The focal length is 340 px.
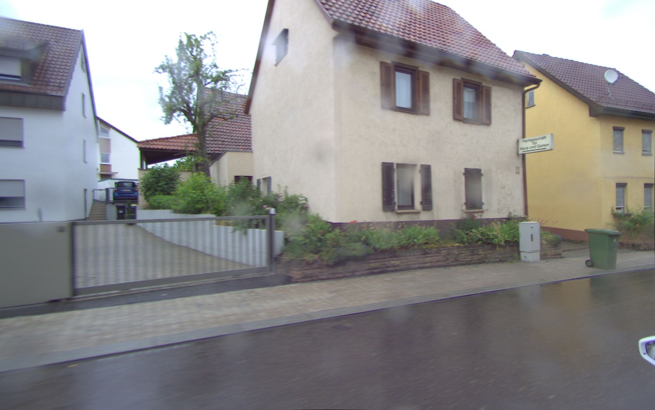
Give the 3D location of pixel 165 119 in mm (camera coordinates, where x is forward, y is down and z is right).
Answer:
(14609, -3678, -7172)

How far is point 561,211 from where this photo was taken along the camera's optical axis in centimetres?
1612

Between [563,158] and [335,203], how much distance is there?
533 inches

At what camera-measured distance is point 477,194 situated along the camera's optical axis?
10873 mm

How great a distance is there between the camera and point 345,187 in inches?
333

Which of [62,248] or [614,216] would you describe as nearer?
[62,248]

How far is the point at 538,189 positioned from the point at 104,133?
138ft

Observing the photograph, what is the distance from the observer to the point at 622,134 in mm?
15322

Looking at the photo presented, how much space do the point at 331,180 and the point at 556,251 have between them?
8365mm

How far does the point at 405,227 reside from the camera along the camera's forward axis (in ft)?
29.2

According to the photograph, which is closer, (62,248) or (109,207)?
(62,248)

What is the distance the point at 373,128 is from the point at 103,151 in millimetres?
39394

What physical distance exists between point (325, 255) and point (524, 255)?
6.56 metres

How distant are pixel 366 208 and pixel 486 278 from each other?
322 cm

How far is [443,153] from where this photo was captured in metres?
10.2

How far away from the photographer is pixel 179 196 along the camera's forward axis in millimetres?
13376

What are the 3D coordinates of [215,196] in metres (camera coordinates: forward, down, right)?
(10.99, -0.35, -3.74)

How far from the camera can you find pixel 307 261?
7.03m

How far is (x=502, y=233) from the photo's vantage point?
10086mm

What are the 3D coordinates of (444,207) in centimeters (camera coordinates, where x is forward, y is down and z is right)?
(1017, 0, 346)

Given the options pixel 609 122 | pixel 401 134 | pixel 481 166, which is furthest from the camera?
pixel 609 122

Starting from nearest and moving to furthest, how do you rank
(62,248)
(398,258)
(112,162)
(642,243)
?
1. (62,248)
2. (398,258)
3. (642,243)
4. (112,162)

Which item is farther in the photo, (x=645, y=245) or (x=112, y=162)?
(x=112, y=162)
